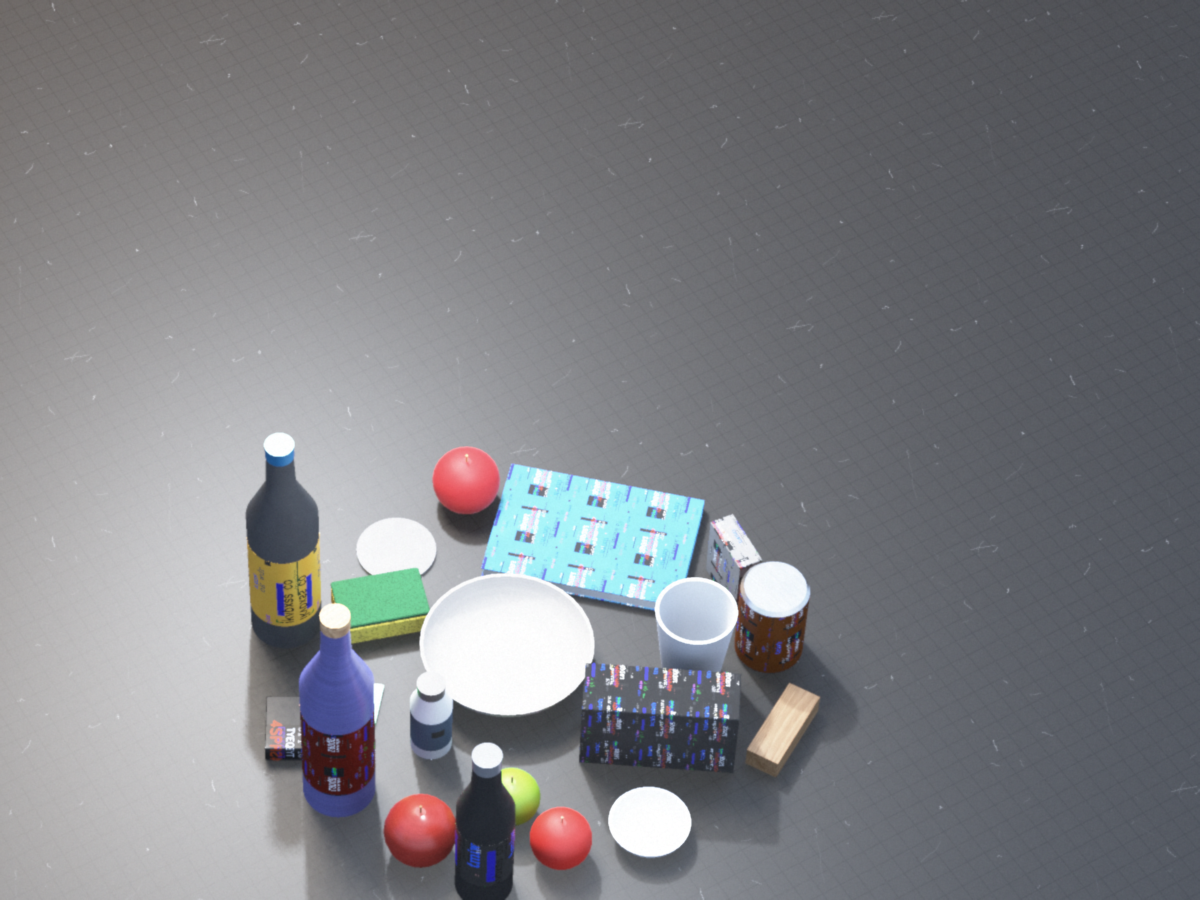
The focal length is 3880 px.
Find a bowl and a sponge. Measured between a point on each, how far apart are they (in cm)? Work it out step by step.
Bowl: at (507, 644), depth: about 417.3 cm
Sponge: at (383, 604), depth: about 416.4 cm
Difference in the image plane: about 14.0 cm
Depth difference = 417.3 - 416.4 = 0.9 cm
Total distance = sqrt(difference in the image plane^2 + depth difference^2) = sqrt(14.0^2 + 0.9^2) = 14.0 cm
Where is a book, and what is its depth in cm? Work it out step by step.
Position in the image: (592, 536)
Edge pixels: (495, 520), (691, 557)
Size in the image = sqrt((691 - 495)^2 + (557 - 520)^2) = 199 px
Physical size: about 21.9 cm
Depth = focal length * physical size / size in the image = 3880 * 21.9 / 199 = 427.0 cm
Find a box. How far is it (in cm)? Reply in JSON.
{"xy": [729, 555], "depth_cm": 416.5}
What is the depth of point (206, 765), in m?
4.065
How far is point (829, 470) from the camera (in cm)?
434.6
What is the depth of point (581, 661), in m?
4.137
